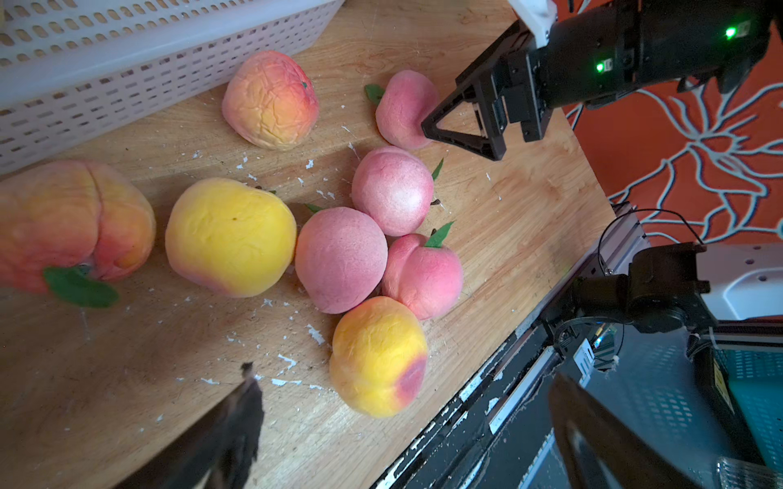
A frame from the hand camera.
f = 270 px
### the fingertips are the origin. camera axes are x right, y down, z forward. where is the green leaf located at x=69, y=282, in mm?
(-179, -27, 55)

